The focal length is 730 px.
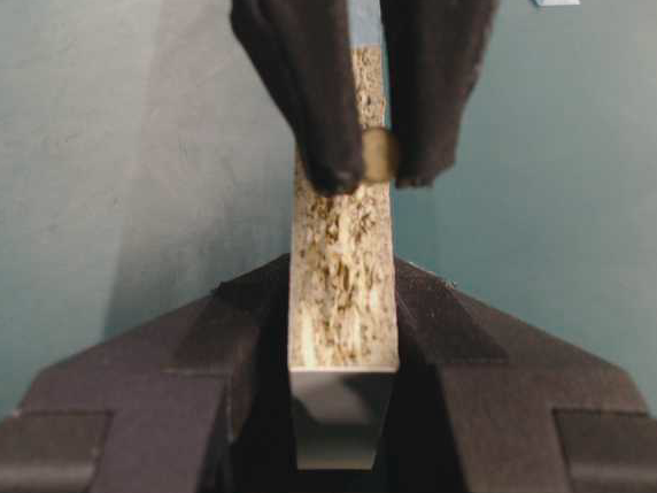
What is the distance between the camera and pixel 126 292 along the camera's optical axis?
0.164 meters

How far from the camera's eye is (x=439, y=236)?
0.638 feet

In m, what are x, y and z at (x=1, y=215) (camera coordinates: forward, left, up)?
(0.173, 0.078, 0.007)

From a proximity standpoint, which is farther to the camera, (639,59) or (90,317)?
(639,59)

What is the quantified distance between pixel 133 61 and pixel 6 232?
60 millimetres

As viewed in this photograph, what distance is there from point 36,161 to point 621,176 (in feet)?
0.516

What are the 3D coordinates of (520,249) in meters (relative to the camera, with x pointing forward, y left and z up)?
(0.195, -0.051, -0.001)

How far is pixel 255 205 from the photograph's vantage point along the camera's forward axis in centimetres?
17.7

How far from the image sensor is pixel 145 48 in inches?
8.02

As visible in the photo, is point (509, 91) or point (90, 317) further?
point (509, 91)

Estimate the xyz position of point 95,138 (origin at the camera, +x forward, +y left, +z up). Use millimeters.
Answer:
(185, 59, 28)

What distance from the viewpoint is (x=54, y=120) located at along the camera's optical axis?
18.8cm

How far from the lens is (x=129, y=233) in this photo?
17.1cm

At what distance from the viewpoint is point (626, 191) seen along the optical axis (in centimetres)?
20.3

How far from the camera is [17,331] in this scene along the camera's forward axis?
0.522 ft

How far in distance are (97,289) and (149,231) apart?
0.72 inches

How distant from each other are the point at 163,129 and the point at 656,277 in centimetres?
13.3

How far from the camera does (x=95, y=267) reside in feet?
0.548

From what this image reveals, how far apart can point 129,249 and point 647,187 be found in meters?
0.140

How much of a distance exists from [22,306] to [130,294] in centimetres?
2.4
